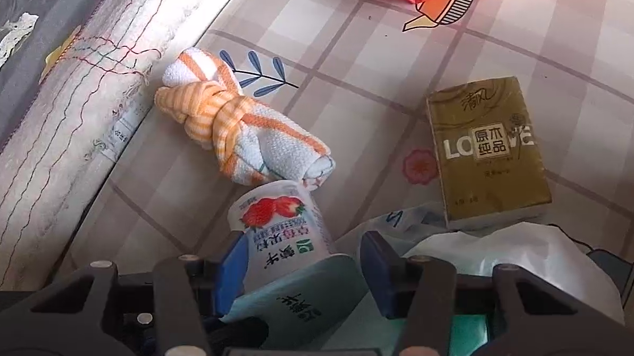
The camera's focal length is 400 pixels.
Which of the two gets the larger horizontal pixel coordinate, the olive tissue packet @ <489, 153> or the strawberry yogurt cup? the olive tissue packet
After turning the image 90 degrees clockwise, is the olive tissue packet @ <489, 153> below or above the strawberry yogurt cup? below
